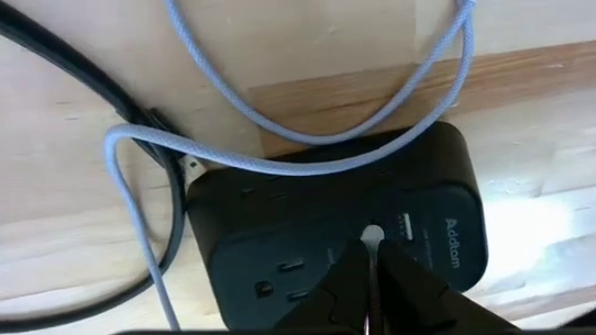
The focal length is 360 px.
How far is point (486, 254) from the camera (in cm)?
14.9
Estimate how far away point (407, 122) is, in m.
0.174
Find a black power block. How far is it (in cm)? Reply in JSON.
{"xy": [275, 224], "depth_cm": 13.6}
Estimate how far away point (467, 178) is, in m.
0.146
